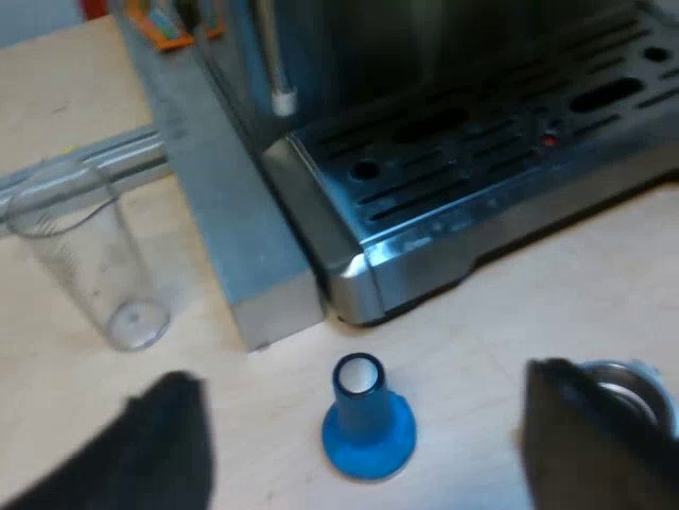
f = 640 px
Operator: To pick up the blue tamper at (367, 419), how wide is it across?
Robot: My estimate is 4.7 cm.
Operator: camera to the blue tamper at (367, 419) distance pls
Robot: The camera is 30.4 cm from the blue tamper at (367, 419).
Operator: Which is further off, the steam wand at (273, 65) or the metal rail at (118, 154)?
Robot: The farther one is the metal rail.
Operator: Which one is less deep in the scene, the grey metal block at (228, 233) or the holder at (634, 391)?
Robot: The holder, I think.
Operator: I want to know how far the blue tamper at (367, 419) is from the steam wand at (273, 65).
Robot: Best guess: 21.9 cm.
